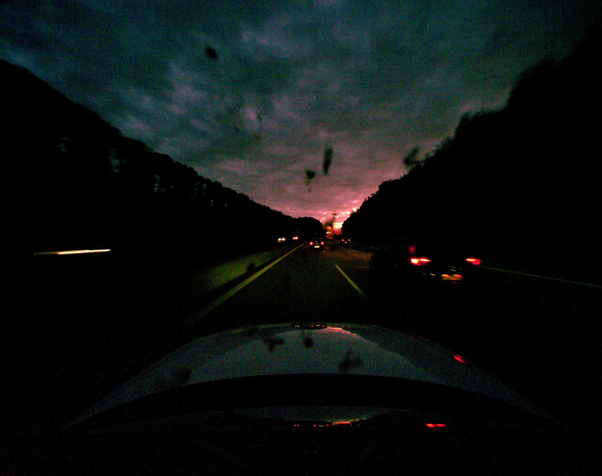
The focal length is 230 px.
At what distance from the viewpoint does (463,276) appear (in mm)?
4146

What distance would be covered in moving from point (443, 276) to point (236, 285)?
18.7 ft

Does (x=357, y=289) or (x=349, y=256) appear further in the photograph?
(x=349, y=256)

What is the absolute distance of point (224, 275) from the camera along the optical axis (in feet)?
25.4

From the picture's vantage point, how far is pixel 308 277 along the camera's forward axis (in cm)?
851

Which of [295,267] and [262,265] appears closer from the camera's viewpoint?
[295,267]

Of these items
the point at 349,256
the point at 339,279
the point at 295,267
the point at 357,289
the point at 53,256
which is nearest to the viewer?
the point at 357,289

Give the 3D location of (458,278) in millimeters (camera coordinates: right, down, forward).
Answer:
(2821, 751, 4152)

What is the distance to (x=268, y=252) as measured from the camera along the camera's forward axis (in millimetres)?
16141

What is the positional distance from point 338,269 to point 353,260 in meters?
3.93

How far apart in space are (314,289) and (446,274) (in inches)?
136

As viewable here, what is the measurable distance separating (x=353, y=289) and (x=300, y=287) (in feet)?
5.04

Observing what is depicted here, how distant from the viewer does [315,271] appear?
1003cm

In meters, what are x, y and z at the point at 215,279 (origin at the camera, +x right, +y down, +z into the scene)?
(-2.79, 1.30, 6.98)

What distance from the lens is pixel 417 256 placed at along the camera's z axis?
17.8 ft

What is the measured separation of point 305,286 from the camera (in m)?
7.02

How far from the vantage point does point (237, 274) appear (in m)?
8.70

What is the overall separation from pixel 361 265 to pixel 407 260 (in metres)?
6.53

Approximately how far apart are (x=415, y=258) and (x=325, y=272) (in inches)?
186

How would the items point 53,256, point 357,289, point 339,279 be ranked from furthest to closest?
point 53,256 > point 339,279 > point 357,289

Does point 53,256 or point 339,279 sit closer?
point 339,279

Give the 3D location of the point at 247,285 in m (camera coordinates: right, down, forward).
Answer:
(-1.82, 1.52, 7.16)

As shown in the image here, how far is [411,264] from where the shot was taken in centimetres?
542
